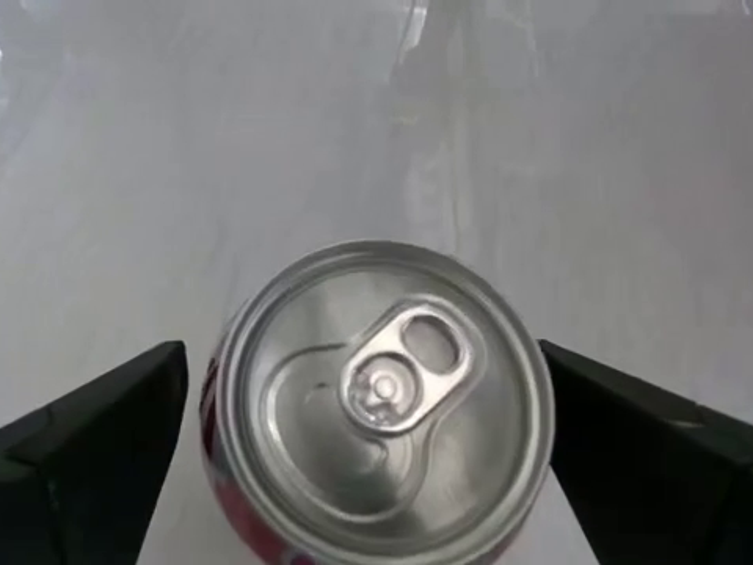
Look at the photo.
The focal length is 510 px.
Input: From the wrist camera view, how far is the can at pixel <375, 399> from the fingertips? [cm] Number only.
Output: 2.9
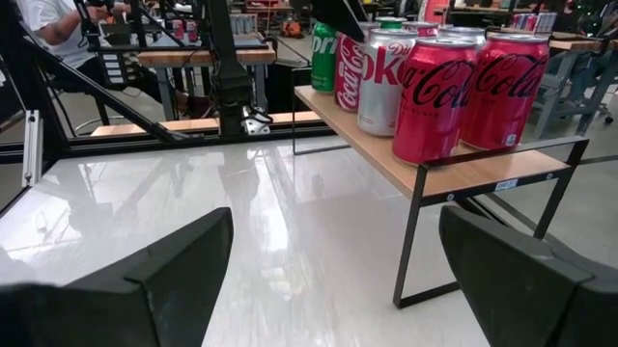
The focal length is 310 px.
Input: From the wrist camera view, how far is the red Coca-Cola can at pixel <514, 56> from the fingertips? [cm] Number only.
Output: 30.7
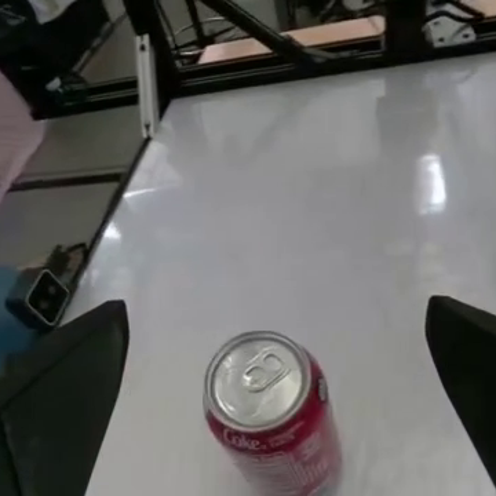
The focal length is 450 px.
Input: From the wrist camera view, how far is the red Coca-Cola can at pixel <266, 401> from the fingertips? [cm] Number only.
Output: 11.9
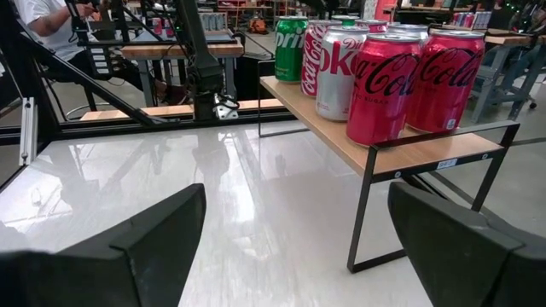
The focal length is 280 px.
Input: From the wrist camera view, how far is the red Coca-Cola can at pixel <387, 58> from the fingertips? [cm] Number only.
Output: 22.4
